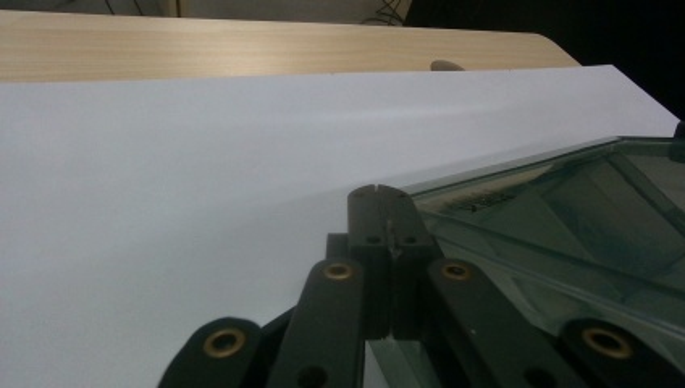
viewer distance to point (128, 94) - 189 millimeters.
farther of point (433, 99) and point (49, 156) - Point (433, 99).
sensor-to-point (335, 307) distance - 62 millimeters.
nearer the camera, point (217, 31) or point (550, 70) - Point (217, 31).
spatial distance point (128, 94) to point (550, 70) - 394 millimeters.
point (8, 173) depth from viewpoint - 146 millimeters.
